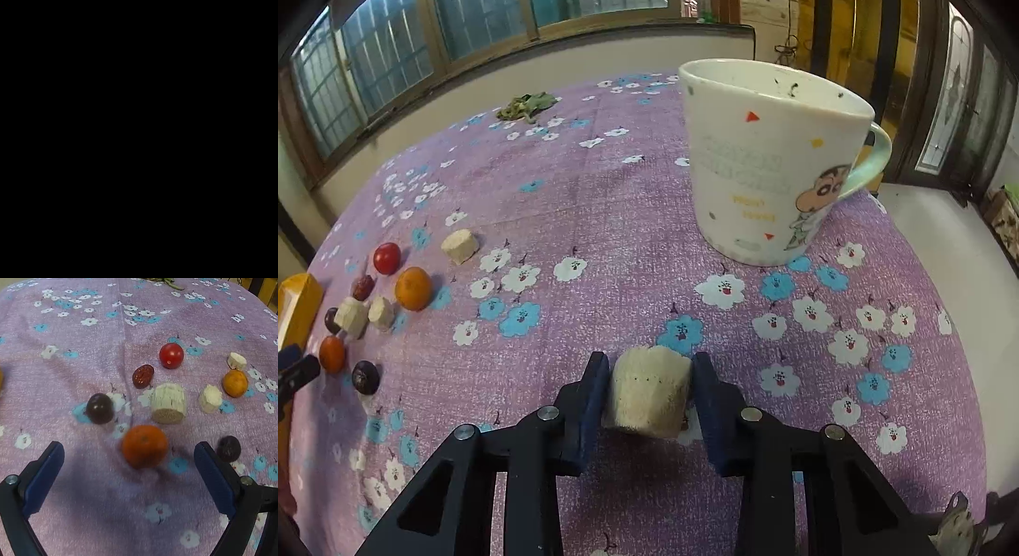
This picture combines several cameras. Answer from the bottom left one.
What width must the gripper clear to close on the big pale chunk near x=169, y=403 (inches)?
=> Approx. 1.2in
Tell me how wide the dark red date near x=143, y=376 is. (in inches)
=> Approx. 0.8in
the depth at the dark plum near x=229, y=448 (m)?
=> Approx. 0.132m
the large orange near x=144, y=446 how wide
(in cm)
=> Approx. 3.7cm
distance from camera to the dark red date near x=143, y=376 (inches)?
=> Approx. 7.0in
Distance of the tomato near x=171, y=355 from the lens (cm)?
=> Approx. 18.7cm
